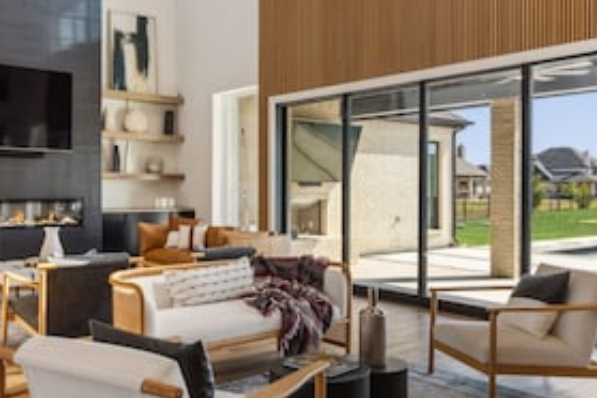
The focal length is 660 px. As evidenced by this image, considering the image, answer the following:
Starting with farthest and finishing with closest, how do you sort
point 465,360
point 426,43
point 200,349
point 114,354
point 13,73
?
point 13,73, point 426,43, point 465,360, point 200,349, point 114,354

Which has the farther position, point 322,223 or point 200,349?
point 322,223

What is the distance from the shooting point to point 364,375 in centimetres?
307

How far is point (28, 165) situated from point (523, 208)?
607cm

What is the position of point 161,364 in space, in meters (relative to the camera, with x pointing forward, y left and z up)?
(1.72, 0.36, -0.43)

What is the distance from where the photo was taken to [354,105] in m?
7.79

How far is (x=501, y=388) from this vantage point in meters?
4.20

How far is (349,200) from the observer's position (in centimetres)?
802

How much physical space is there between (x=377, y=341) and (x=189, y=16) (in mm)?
7813

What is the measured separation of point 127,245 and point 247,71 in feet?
9.79

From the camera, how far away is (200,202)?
9.83 metres

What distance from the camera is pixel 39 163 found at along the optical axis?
335 inches

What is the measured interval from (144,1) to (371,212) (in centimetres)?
506

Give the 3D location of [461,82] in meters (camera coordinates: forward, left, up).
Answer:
(6.65, -1.61, 1.17)

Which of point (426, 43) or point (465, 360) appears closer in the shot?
point (465, 360)

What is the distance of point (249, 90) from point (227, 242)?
300 centimetres

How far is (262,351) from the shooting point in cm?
458

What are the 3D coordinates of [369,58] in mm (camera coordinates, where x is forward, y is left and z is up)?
(7368, -773, 1568)

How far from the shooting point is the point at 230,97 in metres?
9.67

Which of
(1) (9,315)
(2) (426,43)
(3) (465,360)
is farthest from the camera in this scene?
(2) (426,43)

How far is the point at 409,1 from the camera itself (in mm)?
6941

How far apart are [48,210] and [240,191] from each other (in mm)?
2720

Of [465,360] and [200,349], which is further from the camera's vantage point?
[465,360]
